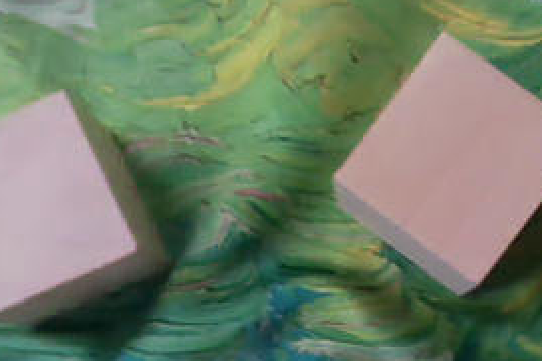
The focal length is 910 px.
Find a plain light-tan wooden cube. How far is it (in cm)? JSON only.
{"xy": [460, 160], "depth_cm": 29.4}
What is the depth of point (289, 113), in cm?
33.9
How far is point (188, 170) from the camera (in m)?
0.355
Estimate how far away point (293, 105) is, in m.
0.340
